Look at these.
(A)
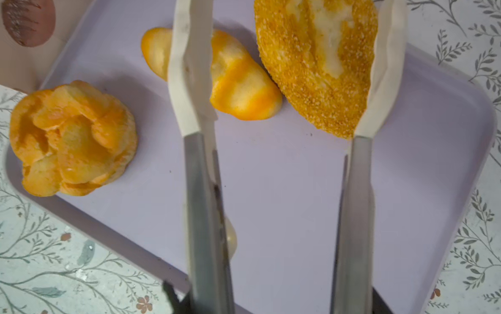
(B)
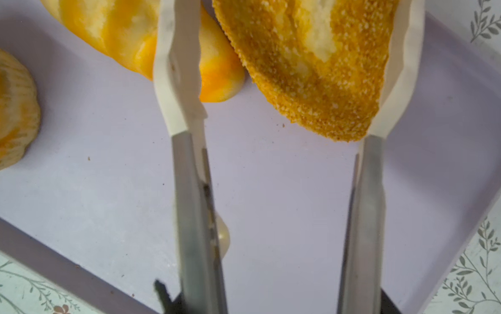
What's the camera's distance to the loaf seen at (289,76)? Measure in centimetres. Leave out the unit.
13.9
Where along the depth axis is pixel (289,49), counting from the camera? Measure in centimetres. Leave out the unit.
13.3
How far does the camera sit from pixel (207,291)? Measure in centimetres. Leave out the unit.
7.6
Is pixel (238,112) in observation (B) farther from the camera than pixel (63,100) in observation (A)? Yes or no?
no
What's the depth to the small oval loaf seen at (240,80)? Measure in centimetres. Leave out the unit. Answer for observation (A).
23.4
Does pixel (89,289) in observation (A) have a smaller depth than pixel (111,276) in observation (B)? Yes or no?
no
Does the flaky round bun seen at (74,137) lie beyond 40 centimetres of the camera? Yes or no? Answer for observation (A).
no
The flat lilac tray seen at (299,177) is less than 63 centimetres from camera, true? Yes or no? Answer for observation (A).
yes
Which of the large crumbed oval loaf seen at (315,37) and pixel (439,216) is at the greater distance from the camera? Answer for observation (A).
pixel (439,216)
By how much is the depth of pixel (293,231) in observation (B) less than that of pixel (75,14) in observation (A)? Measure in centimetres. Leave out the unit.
7.5
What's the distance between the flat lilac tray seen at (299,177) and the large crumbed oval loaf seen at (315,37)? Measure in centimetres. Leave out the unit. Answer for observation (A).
11.5
